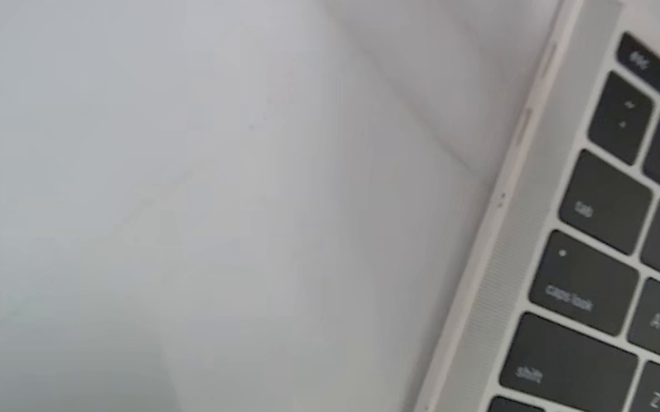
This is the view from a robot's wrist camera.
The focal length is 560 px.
What is the distance between the camera and the spot at pixel column 622, row 232?
[A] 6.1 cm [B] 25.1 cm [C] 12.4 cm
C
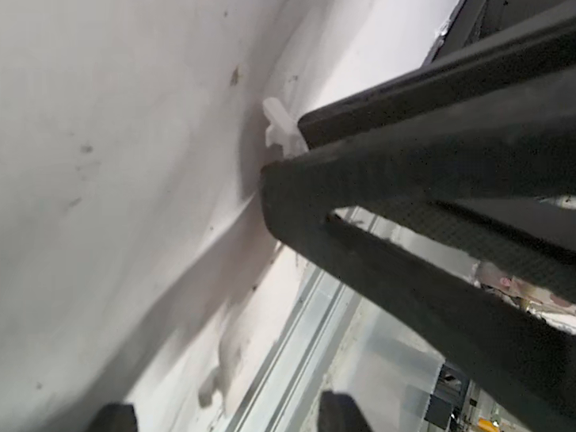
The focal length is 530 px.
What is the distance between the camera and the spot at pixel column 333, row 132?
[A] 20.4 cm [B] 11.9 cm
B
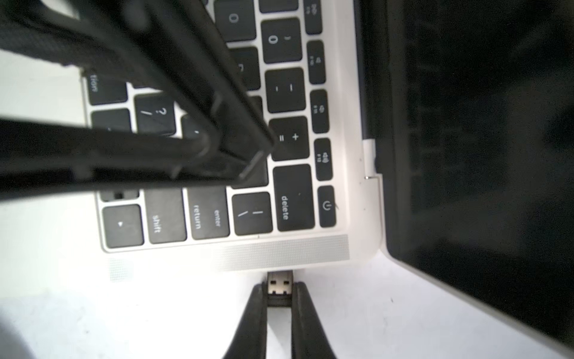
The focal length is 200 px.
What is the distance between the camera and the spot at pixel column 372, row 326?
[A] 19.2 cm [B] 37.4 cm [C] 72.7 cm [D] 9.9 cm
D
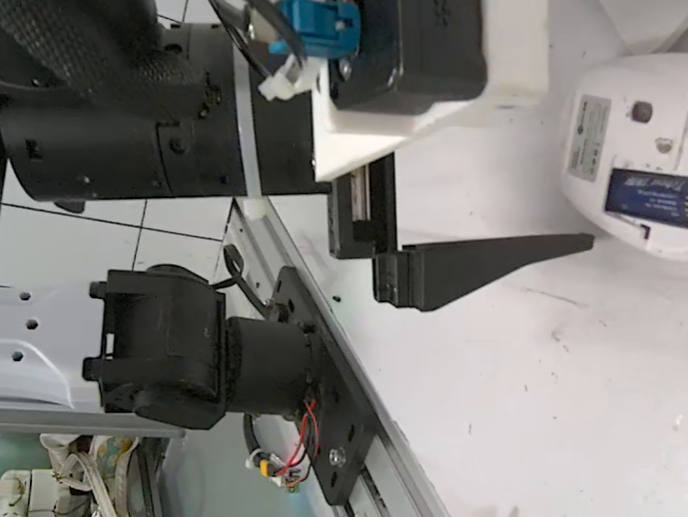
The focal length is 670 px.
What is the distance between the camera and the spot at pixel column 1, row 142?
[A] 25.3 cm [B] 51.1 cm [C] 103.5 cm
A
